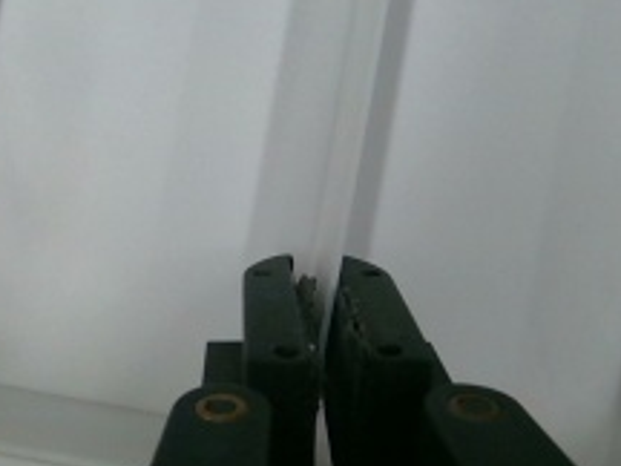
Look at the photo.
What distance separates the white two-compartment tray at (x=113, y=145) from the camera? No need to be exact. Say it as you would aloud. Nineteen centimetres.
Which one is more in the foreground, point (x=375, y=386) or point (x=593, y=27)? Point (x=375, y=386).
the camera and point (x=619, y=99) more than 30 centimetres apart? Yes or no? No.
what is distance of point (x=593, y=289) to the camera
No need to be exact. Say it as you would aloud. Twenty centimetres.
